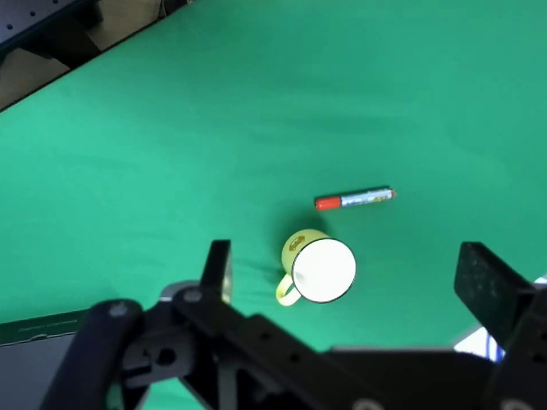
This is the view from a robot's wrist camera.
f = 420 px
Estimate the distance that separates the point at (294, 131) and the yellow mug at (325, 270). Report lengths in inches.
8.2 in

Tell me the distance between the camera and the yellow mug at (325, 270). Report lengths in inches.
22.9 in

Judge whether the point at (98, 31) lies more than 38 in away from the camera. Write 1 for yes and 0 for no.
1

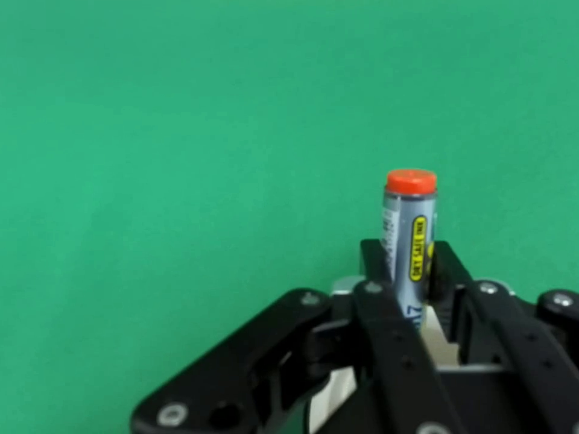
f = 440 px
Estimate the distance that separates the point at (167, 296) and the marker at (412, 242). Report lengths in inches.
7.4 in

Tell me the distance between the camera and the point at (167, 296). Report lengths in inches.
11.4 in

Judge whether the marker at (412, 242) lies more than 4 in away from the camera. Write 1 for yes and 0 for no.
1

